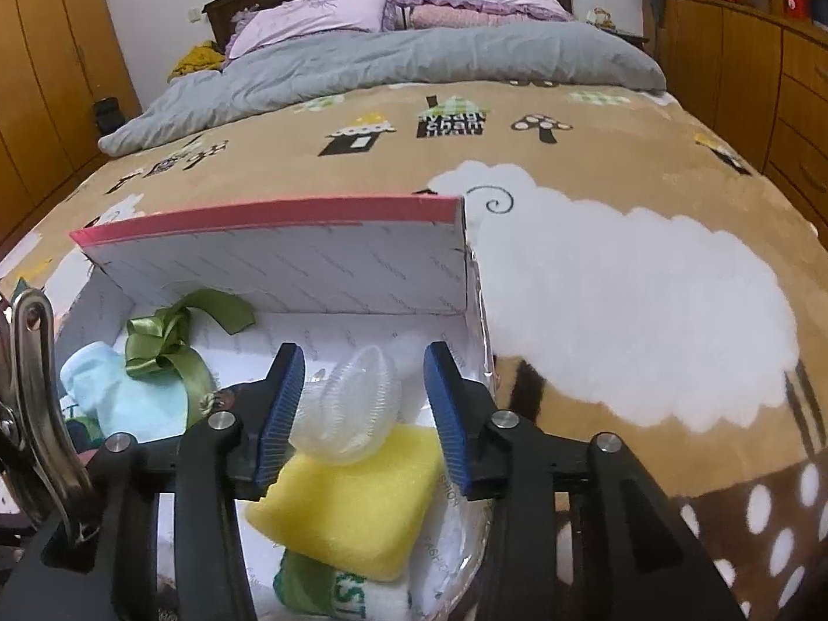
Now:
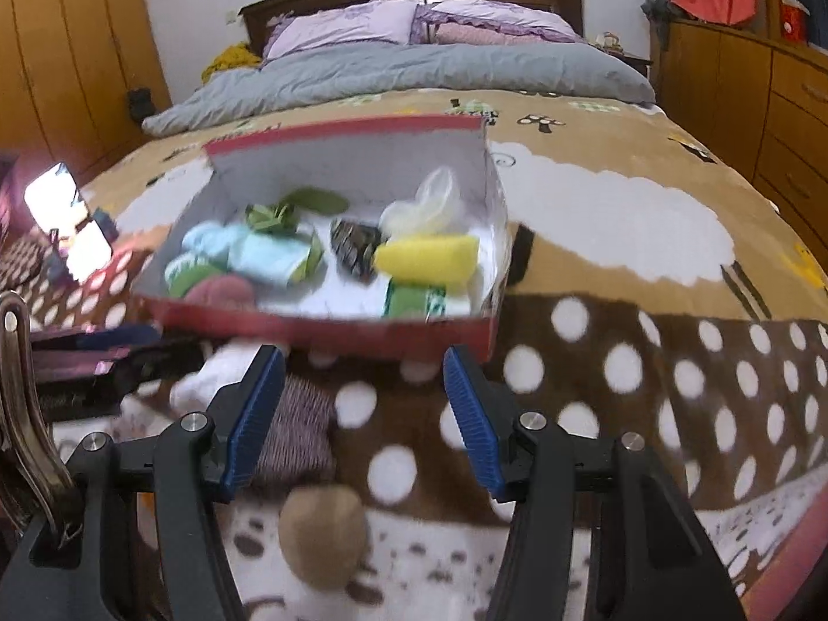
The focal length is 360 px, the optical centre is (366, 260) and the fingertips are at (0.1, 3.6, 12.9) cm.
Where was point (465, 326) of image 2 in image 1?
out of view
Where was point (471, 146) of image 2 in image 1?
[439, 243]
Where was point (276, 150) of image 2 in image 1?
[167, 241]
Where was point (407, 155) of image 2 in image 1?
[346, 252]
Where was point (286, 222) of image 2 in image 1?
[164, 361]
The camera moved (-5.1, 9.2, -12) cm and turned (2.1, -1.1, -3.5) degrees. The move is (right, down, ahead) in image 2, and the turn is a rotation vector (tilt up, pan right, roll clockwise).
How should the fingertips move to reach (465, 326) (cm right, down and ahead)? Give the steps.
Same point in image 1: out of view, so can't triangulate
Depth ≈ 17.8 cm
Right of the camera ≈ 5.1 cm
Down from the camera ≈ 3.4 cm
Offset = (right, down, depth) − fingertips = (5.1, 3.4, 17.8) − (0.1, 3.6, 12.9) = (5.0, -0.2, 4.9) cm
Would closing now pinch that exact spot? no
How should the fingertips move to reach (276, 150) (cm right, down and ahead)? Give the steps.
Same point in image 1: (167, 241)
Lens distortion: too large to triangulate
Depth ≈ 32.0 cm
Right of the camera ≈ -8.5 cm
Down from the camera ≈ -10.3 cm
Offset = (right, down, depth) − fingertips = (-8.5, -10.3, 32.0) − (0.1, 3.6, 12.9) = (-8.6, -13.9, 19.1) cm
Would closing now pinch that exact spot? no
